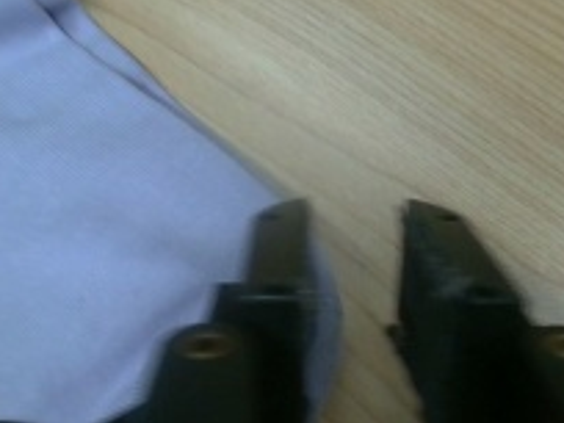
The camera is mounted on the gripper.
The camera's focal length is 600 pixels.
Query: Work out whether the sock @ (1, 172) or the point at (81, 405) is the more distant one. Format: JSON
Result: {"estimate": "sock @ (1, 172)"}
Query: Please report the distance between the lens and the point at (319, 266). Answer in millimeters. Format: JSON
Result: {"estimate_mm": 135}
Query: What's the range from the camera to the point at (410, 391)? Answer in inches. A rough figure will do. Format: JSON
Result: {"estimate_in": 5}
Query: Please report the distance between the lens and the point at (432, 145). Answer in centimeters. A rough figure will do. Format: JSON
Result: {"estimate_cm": 14}
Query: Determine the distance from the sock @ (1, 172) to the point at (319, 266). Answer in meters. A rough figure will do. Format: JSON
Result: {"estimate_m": 0.07}
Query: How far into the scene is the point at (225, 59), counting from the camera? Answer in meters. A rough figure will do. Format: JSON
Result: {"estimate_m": 0.15}
